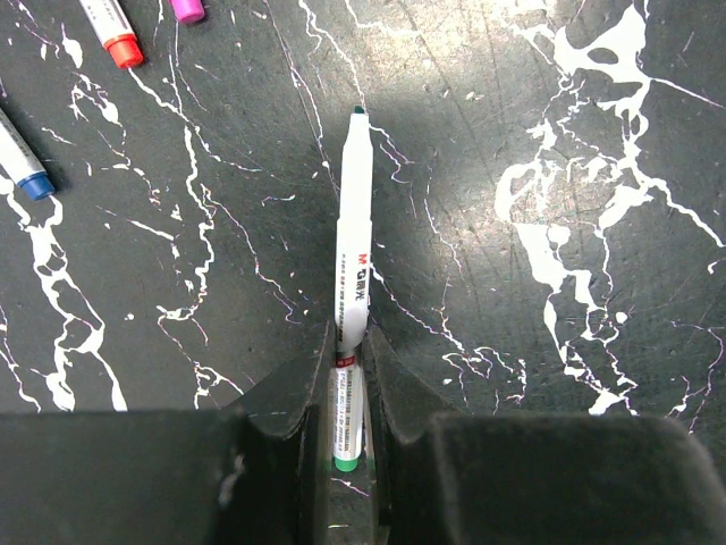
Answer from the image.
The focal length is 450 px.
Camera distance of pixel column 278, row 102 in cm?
Around 15.4 cm.
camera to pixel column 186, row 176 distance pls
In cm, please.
Around 16.5 cm.
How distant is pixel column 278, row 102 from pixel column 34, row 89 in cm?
Around 8.9 cm.
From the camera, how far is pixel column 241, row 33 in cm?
Around 14.7 cm.
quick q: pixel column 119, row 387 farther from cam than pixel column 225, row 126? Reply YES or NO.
YES.
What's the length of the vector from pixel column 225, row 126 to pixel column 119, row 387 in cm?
Around 12.8 cm.
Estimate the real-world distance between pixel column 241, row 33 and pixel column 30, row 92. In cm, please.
Around 8.2 cm.
